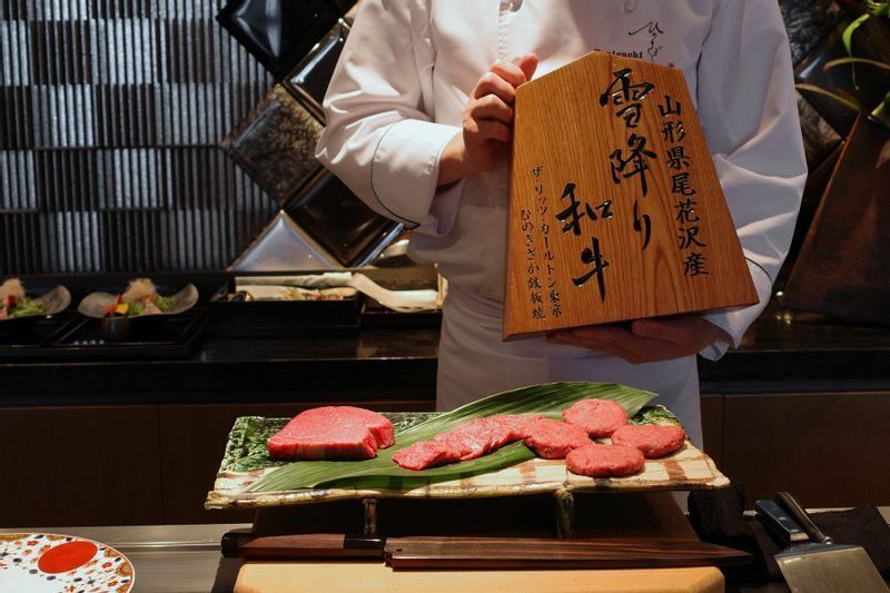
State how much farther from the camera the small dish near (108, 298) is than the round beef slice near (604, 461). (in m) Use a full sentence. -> With the round beef slice near (604, 461) set to zero depth, the small dish near (108, 298) sits at 1.01m.
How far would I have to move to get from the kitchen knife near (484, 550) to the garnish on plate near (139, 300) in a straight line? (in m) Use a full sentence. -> The kitchen knife near (484, 550) and the garnish on plate near (139, 300) are 1.08m apart.
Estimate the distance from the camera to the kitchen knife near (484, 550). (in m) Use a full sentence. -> Looking through the camera, the kitchen knife near (484, 550) is about 1.15m away.
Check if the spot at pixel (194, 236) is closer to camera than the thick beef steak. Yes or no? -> No.
